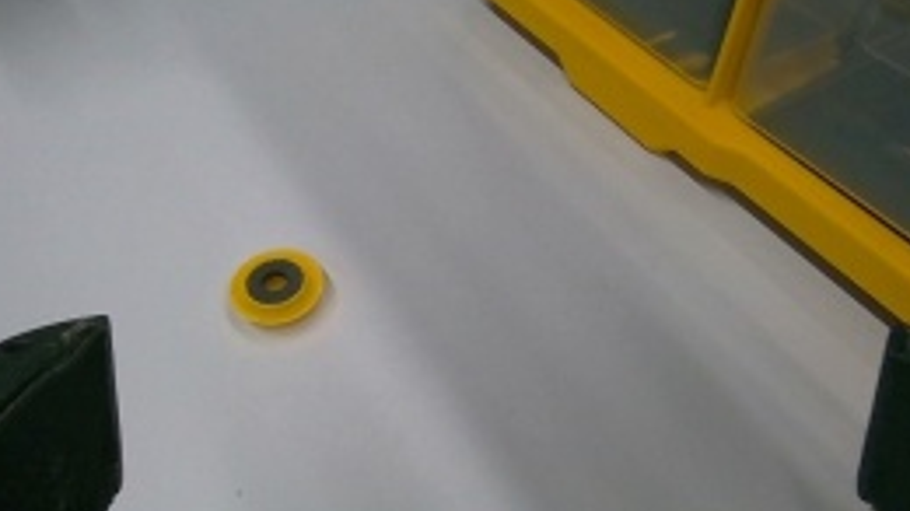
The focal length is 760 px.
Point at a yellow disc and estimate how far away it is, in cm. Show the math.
Position in the image: (274, 292)
Endpoints: (232, 287), (323, 287)
Apparent span = 323 - 232 = 91 px
True span ~ 2.9 cm
Depth = focal length * true span / apparent span = 760 * 2.9 / 91 = 24.2 cm
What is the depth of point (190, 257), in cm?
25.5
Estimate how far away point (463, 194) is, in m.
0.27
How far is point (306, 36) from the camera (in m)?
0.33
